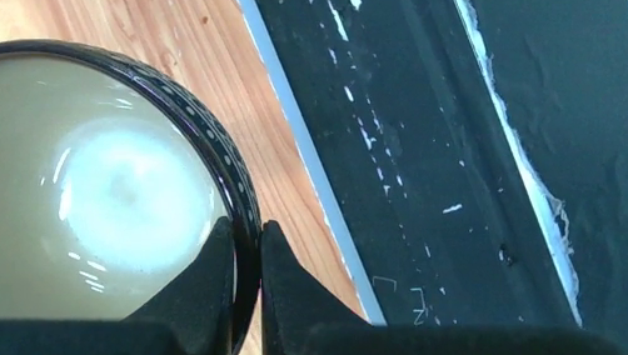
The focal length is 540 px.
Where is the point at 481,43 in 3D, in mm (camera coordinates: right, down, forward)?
(68, -56, 230)

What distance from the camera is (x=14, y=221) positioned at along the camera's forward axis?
172 millimetres

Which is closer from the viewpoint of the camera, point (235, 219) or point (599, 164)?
point (235, 219)

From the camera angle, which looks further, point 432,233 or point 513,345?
point 432,233

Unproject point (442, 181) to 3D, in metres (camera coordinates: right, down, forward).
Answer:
(0.057, 0.002, 0.255)

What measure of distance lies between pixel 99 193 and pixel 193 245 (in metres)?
0.037

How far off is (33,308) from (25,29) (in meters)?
0.237

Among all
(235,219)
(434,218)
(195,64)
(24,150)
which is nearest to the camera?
(235,219)

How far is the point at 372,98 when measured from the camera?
0.257 meters

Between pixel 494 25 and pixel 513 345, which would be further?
pixel 494 25

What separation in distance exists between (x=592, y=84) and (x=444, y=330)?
212 millimetres

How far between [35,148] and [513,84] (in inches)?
7.27

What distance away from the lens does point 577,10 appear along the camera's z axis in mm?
213

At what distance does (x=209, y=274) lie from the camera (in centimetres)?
9.9

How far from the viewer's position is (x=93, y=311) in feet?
0.583

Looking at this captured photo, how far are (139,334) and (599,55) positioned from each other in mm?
224

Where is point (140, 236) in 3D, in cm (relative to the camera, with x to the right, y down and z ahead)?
(-5.9, 2.0, 17.8)

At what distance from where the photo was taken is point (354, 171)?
0.894 feet

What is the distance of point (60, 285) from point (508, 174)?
7.27 inches

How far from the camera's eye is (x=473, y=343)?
0.116 feet

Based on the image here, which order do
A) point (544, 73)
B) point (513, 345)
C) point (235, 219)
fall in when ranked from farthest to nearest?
point (544, 73) > point (235, 219) > point (513, 345)

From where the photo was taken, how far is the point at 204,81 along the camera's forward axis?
0.291 m

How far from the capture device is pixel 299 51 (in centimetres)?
26.6
